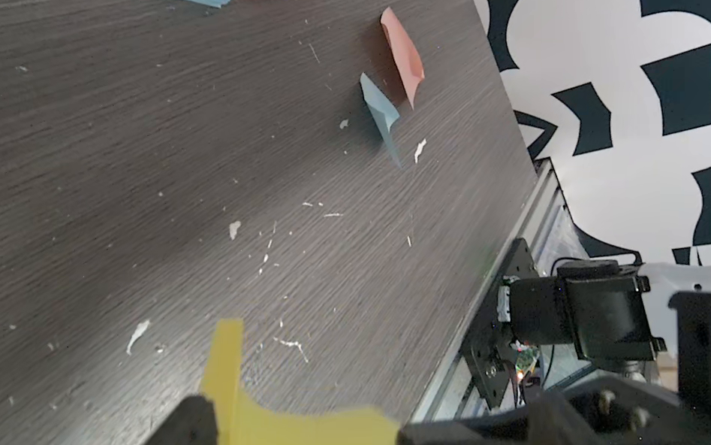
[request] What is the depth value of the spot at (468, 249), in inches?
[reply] About 21 inches
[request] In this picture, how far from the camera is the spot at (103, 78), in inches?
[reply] About 10 inches
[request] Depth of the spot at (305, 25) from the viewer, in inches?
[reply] About 15 inches
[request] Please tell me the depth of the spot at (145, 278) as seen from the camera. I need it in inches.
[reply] About 10 inches
